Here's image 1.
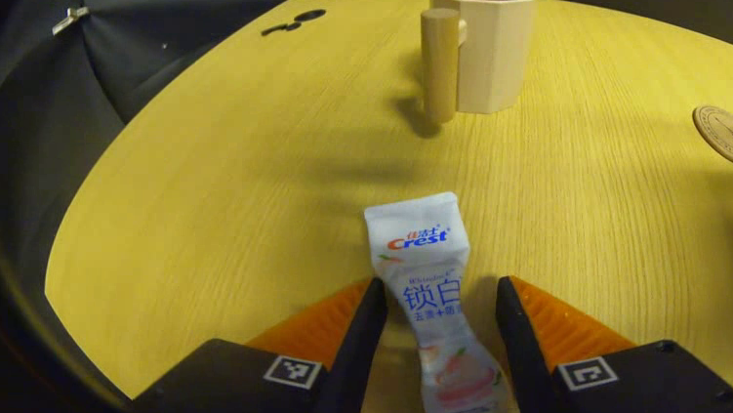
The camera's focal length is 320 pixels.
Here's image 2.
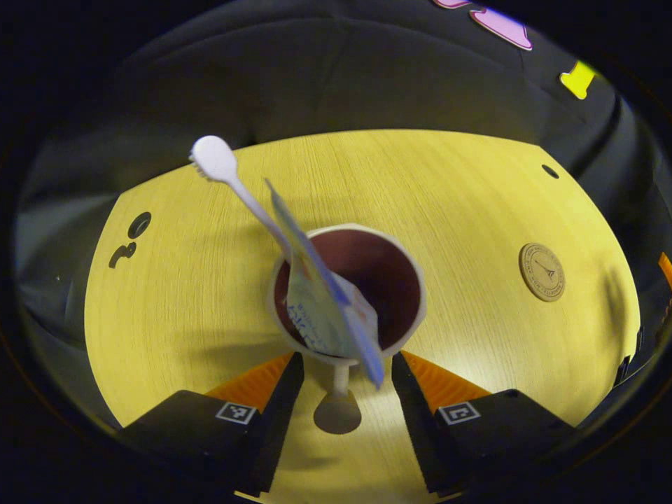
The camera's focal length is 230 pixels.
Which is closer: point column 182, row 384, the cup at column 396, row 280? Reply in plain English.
the cup at column 396, row 280
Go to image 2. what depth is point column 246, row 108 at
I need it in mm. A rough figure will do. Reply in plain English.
Maybe 227 mm.
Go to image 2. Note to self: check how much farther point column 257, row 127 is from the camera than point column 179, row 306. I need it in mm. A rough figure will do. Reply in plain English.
It's 84 mm farther away.
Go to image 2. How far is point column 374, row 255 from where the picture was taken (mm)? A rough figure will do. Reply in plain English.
Estimated at 124 mm.
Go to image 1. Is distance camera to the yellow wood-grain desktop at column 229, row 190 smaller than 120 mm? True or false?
false
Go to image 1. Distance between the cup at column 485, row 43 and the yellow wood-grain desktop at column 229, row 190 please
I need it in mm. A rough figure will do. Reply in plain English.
About 211 mm, straight-line.
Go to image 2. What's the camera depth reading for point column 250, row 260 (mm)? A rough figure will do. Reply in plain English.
Roughly 215 mm from the viewpoint.
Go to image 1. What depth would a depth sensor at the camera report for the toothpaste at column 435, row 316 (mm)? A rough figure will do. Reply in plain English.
The camera is 127 mm from the toothpaste at column 435, row 316.
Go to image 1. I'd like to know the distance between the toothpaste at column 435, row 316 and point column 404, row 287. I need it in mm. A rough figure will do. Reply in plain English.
About 21 mm apart.
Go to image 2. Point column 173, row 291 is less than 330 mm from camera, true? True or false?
true
